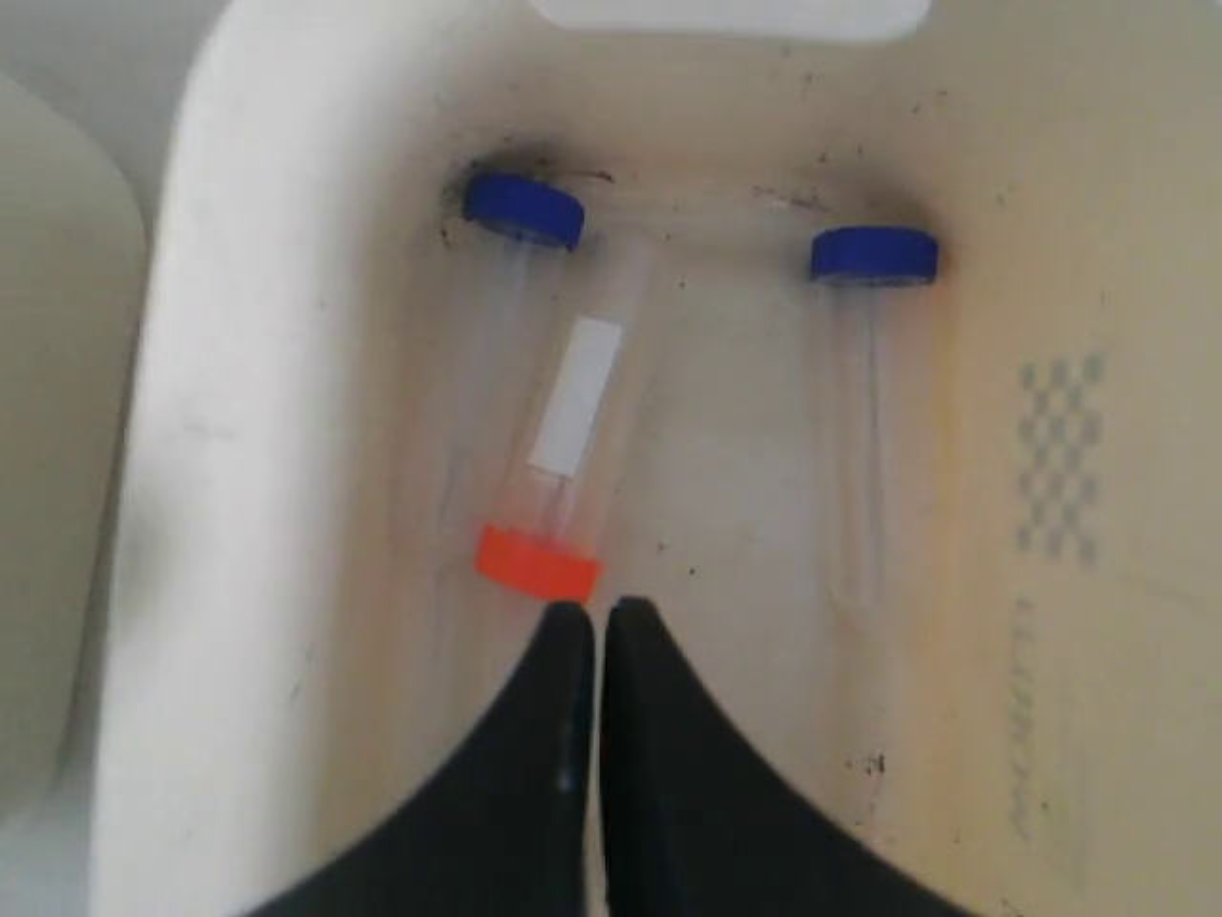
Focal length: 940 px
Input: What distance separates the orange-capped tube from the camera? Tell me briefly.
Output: About 10.3 inches from the camera.
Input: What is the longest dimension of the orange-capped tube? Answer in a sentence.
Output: I'd say 4.3 inches.
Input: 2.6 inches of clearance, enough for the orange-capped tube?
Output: Yes.
